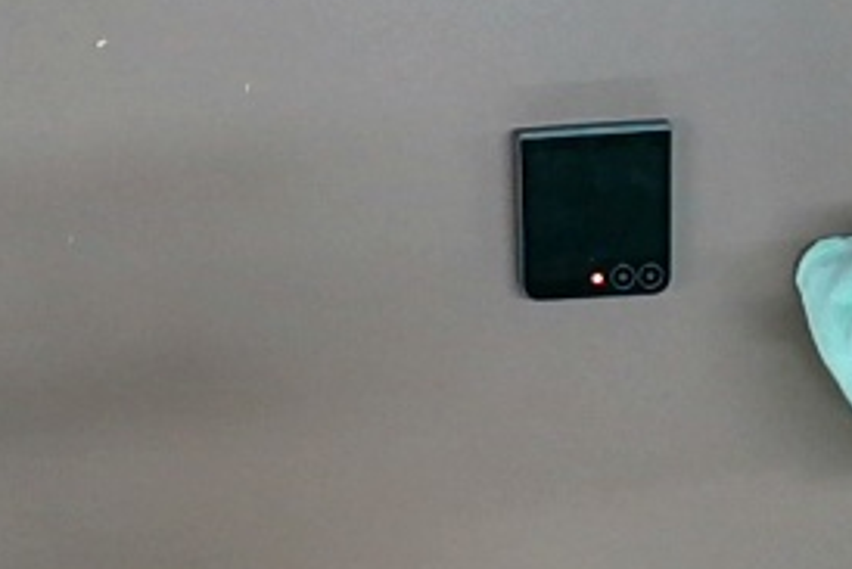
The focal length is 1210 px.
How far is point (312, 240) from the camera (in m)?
0.595
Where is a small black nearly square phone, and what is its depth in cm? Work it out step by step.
Location: (589, 178)
Endpoints: (591, 126), (599, 294)
Span in pixels = √((599 - 591)² + (294 - 126)²) = 168 px
True span ≈ 8.2 cm
Distance = focal length · true span / span in pixels = 1210 · 8.2 / 168 = 59.1 cm
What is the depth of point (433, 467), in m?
0.623
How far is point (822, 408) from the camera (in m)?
0.602
